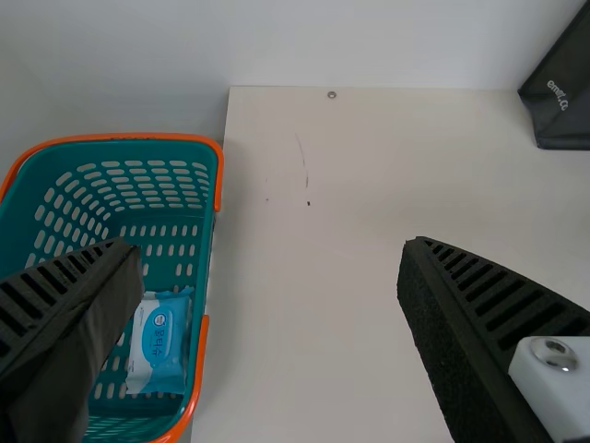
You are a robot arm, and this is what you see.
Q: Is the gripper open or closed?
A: The gripper is open.
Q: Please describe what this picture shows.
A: A pair of dark, ridged gripper fingers is positioned above a white surface, with a teal basket trimmed in orange on the left holding a blue and white packet, and a dark object at the upper right.
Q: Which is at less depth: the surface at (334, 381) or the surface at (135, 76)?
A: surface at (334, 381)
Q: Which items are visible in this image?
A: Basket, blue and white packet, white surface, dark object, gripper fingers
